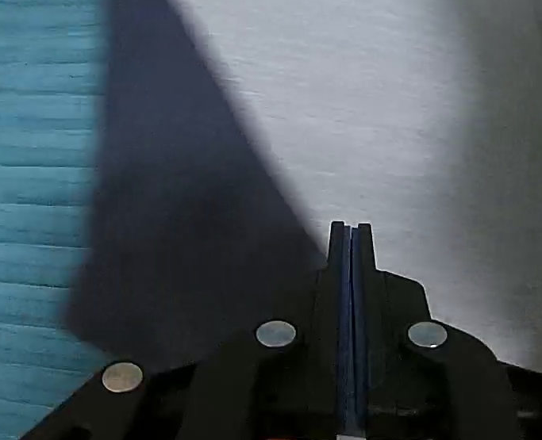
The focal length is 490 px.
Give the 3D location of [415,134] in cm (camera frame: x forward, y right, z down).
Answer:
(22.0, 6.8, -4.0)

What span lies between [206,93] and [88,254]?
93 mm

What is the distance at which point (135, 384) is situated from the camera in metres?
0.073

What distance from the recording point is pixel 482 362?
2.79 inches

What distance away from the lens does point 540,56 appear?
228mm

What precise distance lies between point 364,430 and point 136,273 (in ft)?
0.504

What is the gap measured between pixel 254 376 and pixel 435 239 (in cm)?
15.9

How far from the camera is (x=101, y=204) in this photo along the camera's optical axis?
0.213m

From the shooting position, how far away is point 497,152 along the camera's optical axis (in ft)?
0.719

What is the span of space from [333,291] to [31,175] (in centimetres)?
17.6

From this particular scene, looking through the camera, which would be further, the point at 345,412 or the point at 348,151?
the point at 348,151

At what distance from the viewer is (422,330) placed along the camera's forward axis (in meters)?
0.080

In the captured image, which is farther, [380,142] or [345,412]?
[380,142]

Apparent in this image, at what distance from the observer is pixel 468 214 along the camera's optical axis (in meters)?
0.214

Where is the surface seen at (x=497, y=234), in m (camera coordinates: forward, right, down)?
(0.212, 0.106, 0.010)

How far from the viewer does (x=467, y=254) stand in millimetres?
210

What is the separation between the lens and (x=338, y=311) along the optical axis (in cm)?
9.2

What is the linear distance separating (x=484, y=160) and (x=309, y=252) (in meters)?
0.096

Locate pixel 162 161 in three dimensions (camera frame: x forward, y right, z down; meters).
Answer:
(0.217, -0.050, -0.025)

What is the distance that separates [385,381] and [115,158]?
0.176m

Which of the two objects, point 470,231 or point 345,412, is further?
point 470,231
